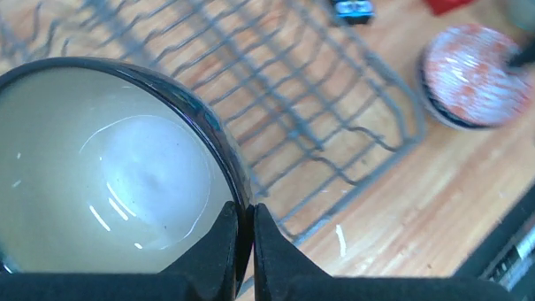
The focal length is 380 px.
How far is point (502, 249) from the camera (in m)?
0.435
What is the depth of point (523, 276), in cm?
42.5
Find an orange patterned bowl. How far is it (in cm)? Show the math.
Position in the image: (476, 94)
Edge pixels: (455, 26), (488, 127)
Size in the image = √((488 − 455)² + (127 − 26)²) = 106 px
Physical size ≈ 12.0 cm
Depth = focal length × physical size / size in the image = 380 × 12.0 / 106 = 43.0 cm
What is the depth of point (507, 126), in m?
0.473
